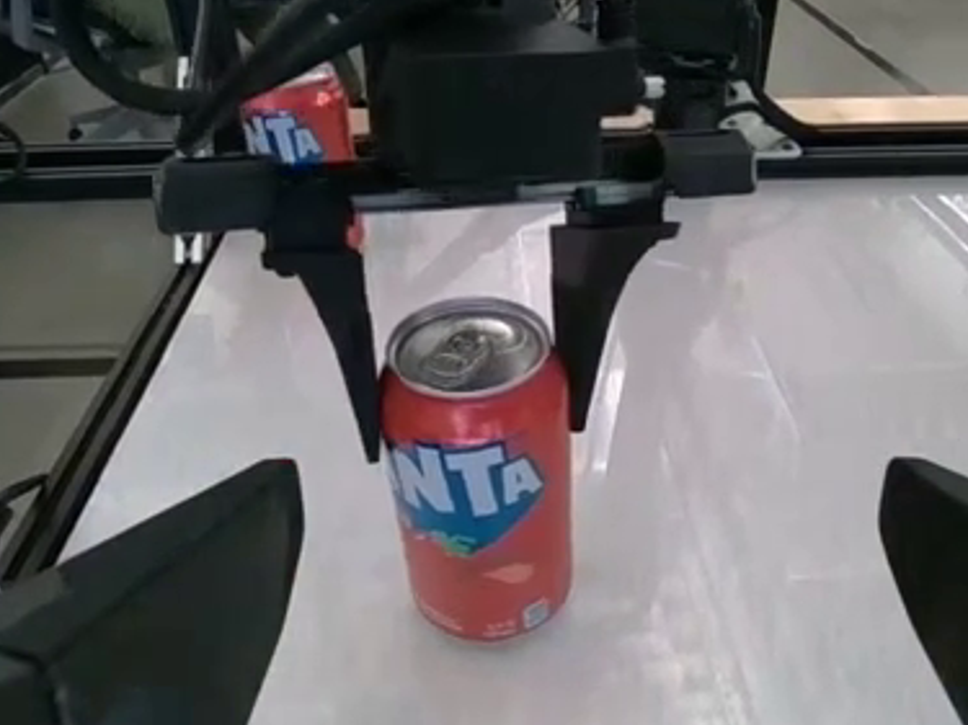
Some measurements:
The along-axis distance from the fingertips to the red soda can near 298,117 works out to 42.1 cm.
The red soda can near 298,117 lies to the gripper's left.
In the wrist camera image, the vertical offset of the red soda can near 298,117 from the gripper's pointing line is 1.6 cm up.
